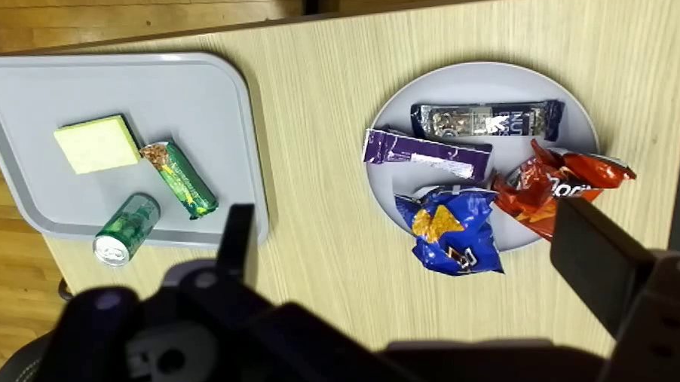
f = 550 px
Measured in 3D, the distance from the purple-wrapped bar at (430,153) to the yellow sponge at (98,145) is 17.6 inches.
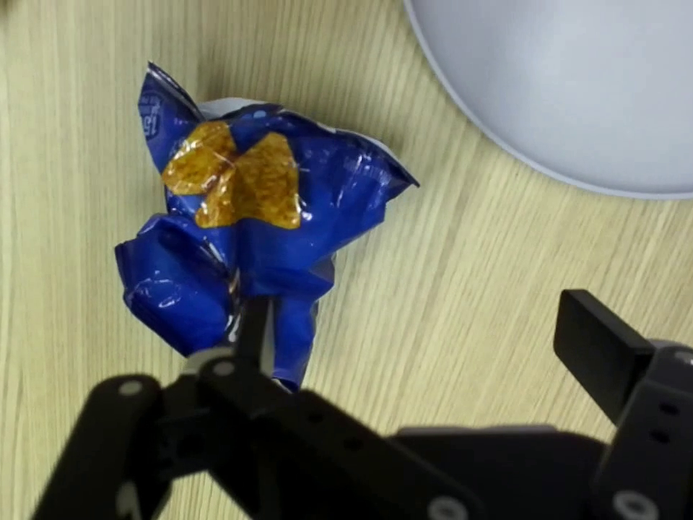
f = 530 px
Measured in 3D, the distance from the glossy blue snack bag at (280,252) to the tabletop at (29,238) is 5.7 inches.
